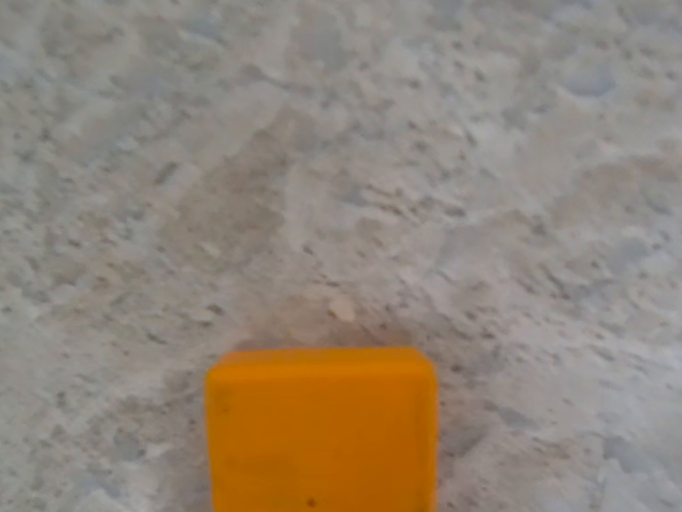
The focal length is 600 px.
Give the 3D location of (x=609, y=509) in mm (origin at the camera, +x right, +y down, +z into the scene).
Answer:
(40, 35, 84)

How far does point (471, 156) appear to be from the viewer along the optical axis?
0.082 m

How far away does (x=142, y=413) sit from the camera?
82 mm

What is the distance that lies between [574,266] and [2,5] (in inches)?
3.15

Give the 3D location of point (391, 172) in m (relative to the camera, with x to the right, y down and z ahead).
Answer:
(0.006, -0.010, 0.082)

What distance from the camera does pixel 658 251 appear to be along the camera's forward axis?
0.083 m

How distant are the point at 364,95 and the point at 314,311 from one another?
2.7cm

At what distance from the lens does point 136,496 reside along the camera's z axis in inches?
3.24

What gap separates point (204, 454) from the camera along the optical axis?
0.270 feet

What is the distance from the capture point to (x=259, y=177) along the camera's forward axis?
81 millimetres

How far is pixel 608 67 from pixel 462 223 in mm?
26

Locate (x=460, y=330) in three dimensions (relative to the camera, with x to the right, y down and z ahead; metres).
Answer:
(0.016, 0.010, 0.083)

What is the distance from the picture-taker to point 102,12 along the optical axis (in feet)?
0.263

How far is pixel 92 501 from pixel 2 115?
50mm

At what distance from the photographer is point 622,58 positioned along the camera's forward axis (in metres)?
0.082

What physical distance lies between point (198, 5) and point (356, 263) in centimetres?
3.6

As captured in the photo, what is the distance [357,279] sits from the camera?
82 mm
